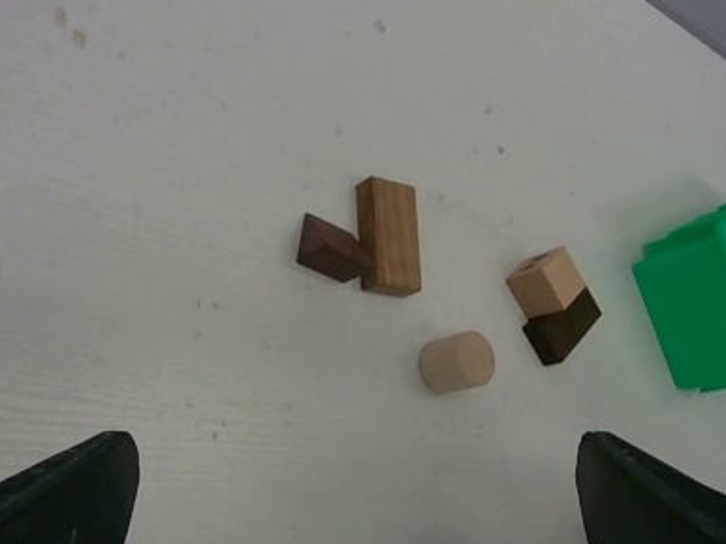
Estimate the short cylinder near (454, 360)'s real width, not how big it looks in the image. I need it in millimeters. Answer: 41 mm wide.
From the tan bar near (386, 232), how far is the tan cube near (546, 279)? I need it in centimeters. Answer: Best guess: 10.8 cm.
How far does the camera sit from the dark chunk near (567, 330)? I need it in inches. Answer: 17.8 in, roughly.
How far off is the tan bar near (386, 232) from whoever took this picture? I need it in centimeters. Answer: Depth: 37.9 cm.
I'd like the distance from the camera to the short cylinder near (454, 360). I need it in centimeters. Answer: Looks like 37.8 cm.
